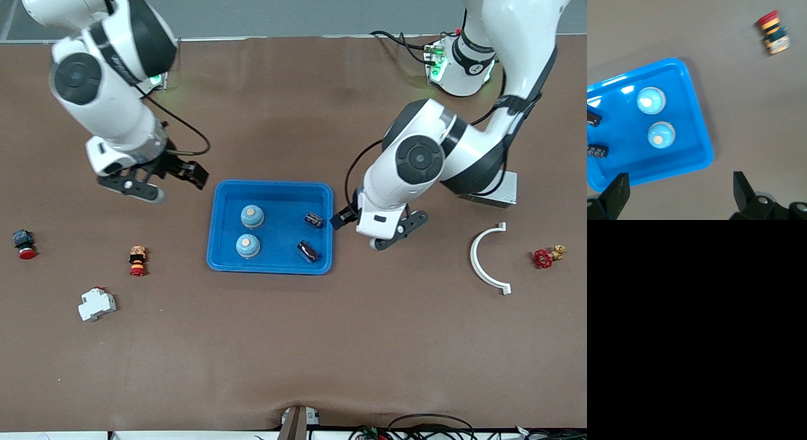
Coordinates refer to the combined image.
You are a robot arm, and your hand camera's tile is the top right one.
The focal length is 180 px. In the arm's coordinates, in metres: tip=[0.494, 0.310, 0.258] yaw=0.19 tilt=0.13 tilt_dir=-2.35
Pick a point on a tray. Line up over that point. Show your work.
Tray: at (703, 137)
Spot straight below the gripper: (698, 117)
Error right in the picture ≈ 0.011 m
Error up in the picture ≈ -0.047 m
Picture right, in the arm's axes = (cos(yaw), sin(yaw)) = (cos(0.19), sin(0.19)) = (0.982, 0.189)
Picture up, in the arm's axes = (-sin(yaw), cos(yaw)) = (-0.189, 0.982)
Move = error right × picture right + error up × picture up = 0.011 × (0.982, 0.189) + (-0.047) × (-0.189, 0.982) = (0.020, -0.044) m
Goal = tip + move = (0.494, 0.310) + (0.020, -0.044) = (0.514, 0.266) m
Length of the move = √(0.020² + (-0.044)²) = 0.048 m
Lined up to begin with (within 0.02 m)? 0.048 ≥ 0.02, so no
